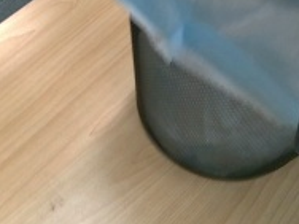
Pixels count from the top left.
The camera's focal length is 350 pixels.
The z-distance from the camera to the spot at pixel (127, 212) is 347 mm.
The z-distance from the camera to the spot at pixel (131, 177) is 364 mm.
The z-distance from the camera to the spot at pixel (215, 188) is 363 mm.
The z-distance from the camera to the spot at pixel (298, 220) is 353 mm.
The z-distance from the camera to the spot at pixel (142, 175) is 365 mm.
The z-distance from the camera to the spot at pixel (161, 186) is 361 mm.
